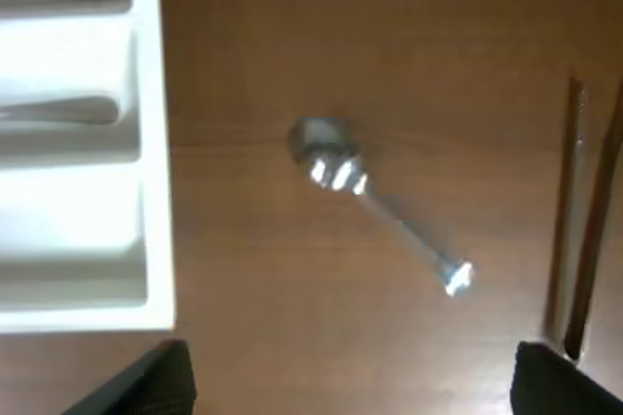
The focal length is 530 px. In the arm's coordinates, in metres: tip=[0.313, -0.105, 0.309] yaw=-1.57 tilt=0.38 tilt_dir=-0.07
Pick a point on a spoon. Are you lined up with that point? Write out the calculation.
Spoon: pixel (324, 149)
Spot straight below the gripper: (336, 197)
Offset right in the picture ≈ -0.010 m
Offset up in the picture ≈ 0.038 m
Picture right, in the arm's axes = (cos(yaw), sin(yaw)) = (cos(-1.57), sin(-1.57)) = (0.001, -1.000)
Picture up, in the arm's axes = (-sin(yaw), cos(yaw)) = (1.000, 0.001)
Move = offset right × picture right + offset up × picture up = -0.010 × (0.001, -1.000) + 0.038 × (1.000, 0.001) = (0.038, 0.010) m
New position = tip + move = (0.313, -0.105) + (0.038, 0.010) = (0.351, -0.095) m
Distance to move = √(0.038² + 0.010²) = 0.039 m
Lined up (within 0.02 m)? 0.039 ≥ 0.02, so no
